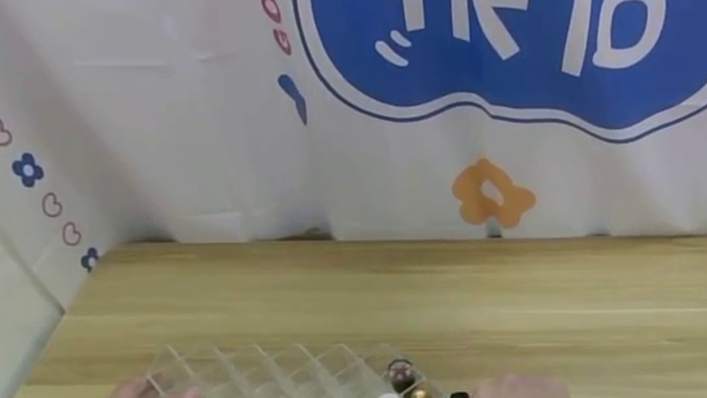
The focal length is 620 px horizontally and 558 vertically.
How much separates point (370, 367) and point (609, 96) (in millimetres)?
347

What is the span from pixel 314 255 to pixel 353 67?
0.900 ft

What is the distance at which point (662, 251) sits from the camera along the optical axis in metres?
0.657

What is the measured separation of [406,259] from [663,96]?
0.337 m

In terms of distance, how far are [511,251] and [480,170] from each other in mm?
116

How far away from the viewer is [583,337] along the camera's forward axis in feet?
1.889

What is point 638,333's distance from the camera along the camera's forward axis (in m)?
0.566

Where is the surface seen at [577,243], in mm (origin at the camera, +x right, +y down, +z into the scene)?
(258, 54, 694)

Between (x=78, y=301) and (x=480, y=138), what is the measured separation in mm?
471

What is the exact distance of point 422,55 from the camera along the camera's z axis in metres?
0.564

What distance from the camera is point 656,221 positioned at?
2.182ft

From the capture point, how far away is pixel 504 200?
2.216 feet

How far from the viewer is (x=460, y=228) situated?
72.0 cm

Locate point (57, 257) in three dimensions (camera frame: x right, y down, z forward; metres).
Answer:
(-0.298, 0.074, 0.737)

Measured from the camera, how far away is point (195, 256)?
2.587 ft

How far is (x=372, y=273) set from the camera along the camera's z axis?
710 millimetres

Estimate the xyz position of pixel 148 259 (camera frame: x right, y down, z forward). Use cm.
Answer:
(-22.9, 8.2, 79.3)
